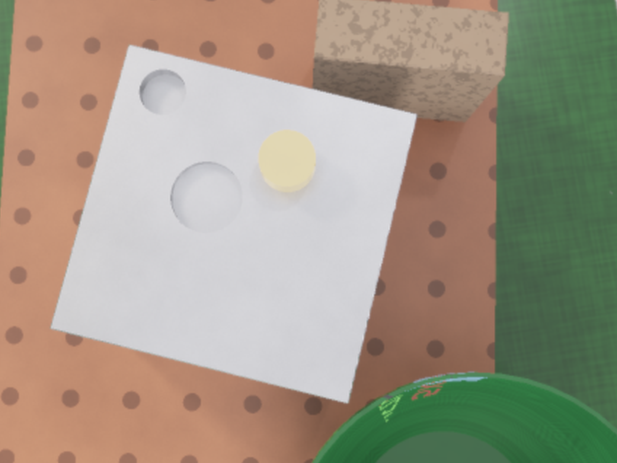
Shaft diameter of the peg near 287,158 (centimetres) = 2.3
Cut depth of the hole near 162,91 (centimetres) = 0.6
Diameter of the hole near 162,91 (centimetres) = 2.0
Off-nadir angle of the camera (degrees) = 8
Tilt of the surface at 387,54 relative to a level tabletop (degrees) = 1
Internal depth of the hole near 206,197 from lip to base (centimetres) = 0.4
